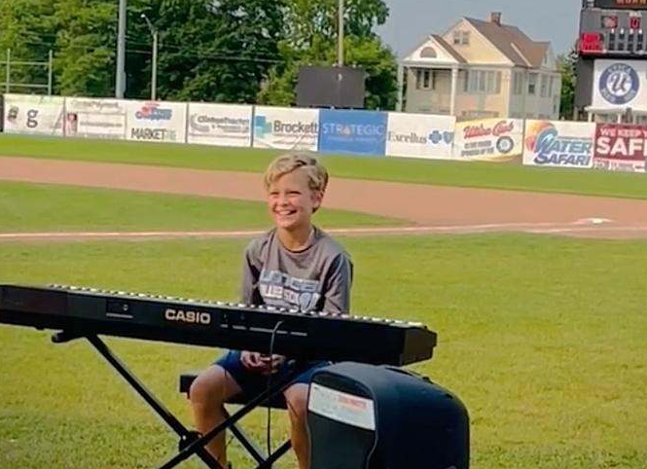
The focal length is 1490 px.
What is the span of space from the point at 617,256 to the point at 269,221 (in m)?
2.68

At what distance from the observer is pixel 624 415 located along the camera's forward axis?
5212 mm

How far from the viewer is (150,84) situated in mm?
4588

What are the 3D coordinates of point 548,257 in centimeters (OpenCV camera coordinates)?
(131, 13, 872)

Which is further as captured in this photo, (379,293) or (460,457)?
(379,293)

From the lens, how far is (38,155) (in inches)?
261

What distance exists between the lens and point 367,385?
3.01 meters

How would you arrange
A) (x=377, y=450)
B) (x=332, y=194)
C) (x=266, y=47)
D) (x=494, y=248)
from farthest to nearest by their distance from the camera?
(x=494, y=248), (x=332, y=194), (x=266, y=47), (x=377, y=450)

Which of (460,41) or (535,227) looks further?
(535,227)

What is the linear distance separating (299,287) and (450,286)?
4.51 m

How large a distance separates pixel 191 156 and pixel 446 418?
5.90 metres

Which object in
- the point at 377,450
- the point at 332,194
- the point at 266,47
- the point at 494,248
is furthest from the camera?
the point at 494,248

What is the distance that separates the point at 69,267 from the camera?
6.46 m

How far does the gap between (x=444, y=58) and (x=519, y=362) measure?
71.3 inches

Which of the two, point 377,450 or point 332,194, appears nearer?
point 377,450

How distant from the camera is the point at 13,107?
18.1ft

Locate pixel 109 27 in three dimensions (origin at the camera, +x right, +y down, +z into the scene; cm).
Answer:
(-64, -62, 450)

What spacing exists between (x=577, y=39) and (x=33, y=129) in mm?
2575

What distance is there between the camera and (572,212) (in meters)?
9.53

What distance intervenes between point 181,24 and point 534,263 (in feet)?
14.8

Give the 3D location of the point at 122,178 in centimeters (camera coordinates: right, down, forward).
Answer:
(-92, -25, 679)

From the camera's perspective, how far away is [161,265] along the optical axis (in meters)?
7.66

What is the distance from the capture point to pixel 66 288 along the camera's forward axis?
132 inches
